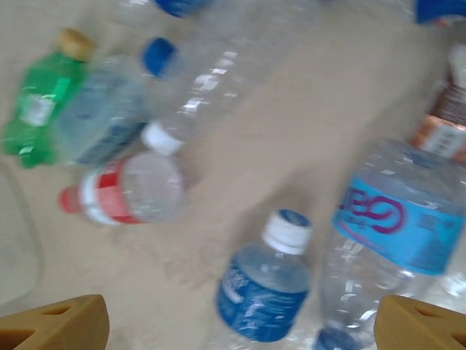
The light blue label near 415,235 is fixed. To meet it, should the green bottle near 52,79 go farther from the camera or closer to the camera? Reply with one of those two words.
Answer:
closer
To place the light blue label near 415,235 at the green bottle near 52,79, which direction across the image would it travel, left or right?
Answer:
left
Direction in the image for moving the light blue label near 415,235 to the green bottle near 52,79? Answer up or down.
Answer:
up
